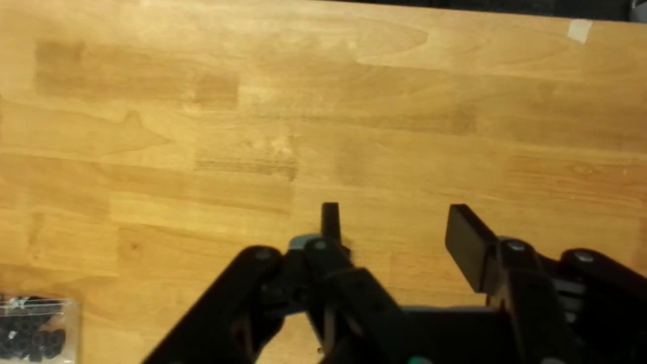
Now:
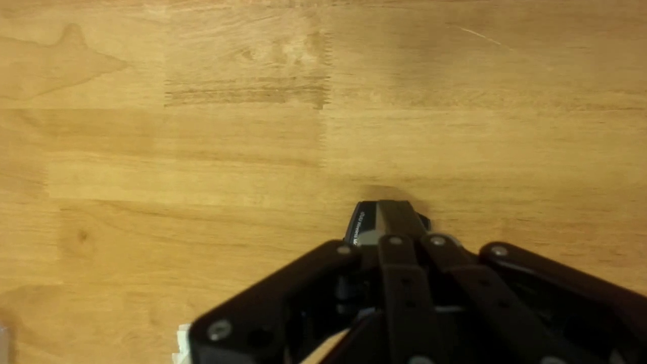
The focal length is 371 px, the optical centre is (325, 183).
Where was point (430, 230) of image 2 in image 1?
[350, 256]
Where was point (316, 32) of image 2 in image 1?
[292, 135]
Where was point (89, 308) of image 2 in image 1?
[136, 292]
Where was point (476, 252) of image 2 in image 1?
[375, 269]
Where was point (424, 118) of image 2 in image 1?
[351, 192]
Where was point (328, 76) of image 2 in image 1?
[298, 162]
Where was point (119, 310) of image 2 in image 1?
[157, 294]
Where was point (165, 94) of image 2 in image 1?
[194, 162]
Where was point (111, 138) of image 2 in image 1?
[157, 186]
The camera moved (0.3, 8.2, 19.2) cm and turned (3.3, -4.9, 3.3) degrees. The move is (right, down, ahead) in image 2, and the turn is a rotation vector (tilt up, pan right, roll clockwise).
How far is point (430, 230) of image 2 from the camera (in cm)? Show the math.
Same point in image 1: (350, 256)
Lens distortion: small
Corrected for the turn = (350, 256) rotated by (-3.3, 4.9, -3.3) degrees = (388, 277)
Parallax in y = 277 − 230 = 47 px
Pixels from centre = 277 − 183 = 94 px
Depth = (focal length × move down − pixels from centre × move ahead) / parallax = (371 × 8.2 − 94 × 19.2) / 47 = (3042.2 − 1804.8) / 47 = 1237.4 / 47 = 26.3 cm
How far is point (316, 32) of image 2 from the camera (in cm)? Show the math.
Same point in image 1: (292, 135)
Lens distortion: small
Corrected for the turn = (292, 135) rotated by (-3.3, 4.9, -3.3) degrees = (322, 158)
Parallax in y = 158 − 32 = 126 px
Pixels from centre = 158 − 183 = -25 px
Depth = (focal length × move down − pixels from centre × move ahead) / parallax = (371 × 8.2 − (-25) × 19.2) / 126 = (3042.2 − (-480)) / 126 = 3522.2 / 126 = 28.0 cm
